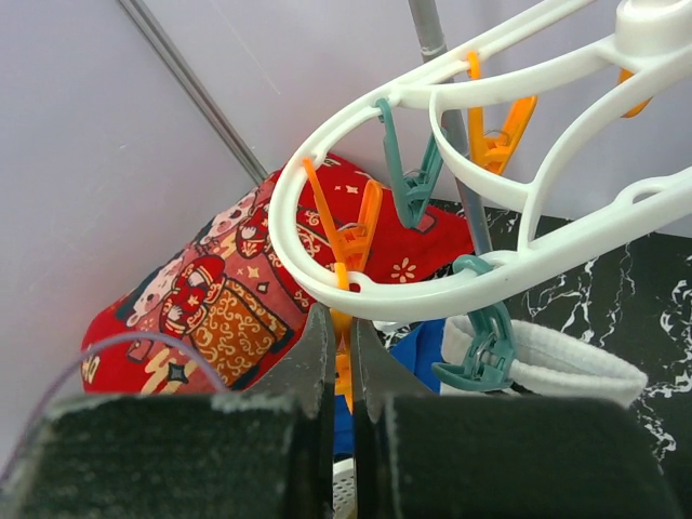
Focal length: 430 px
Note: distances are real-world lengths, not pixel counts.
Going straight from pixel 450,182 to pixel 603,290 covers 290 mm.
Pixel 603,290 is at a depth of 560 mm.
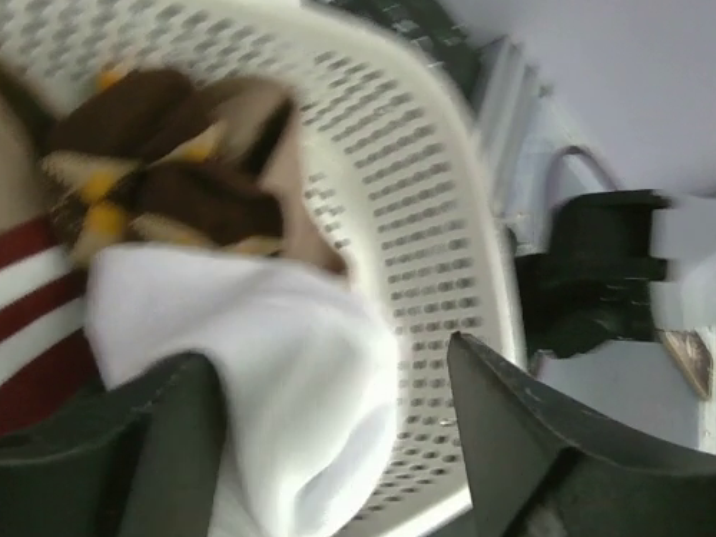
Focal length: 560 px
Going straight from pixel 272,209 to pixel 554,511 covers 191 mm.
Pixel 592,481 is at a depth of 66 mm.
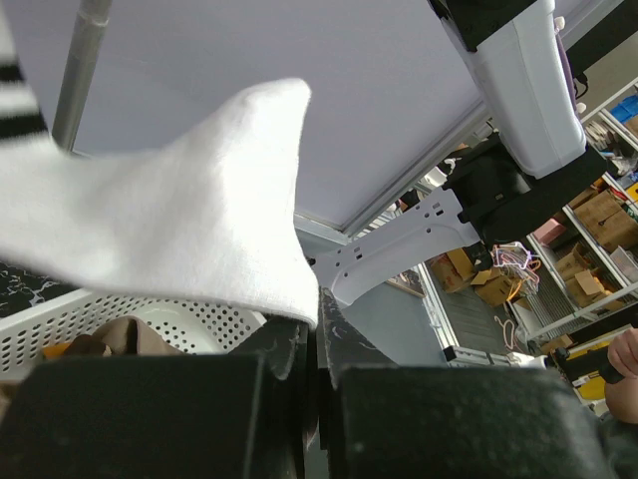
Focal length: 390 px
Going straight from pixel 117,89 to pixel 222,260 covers 586 mm.
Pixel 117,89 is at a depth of 563 mm.
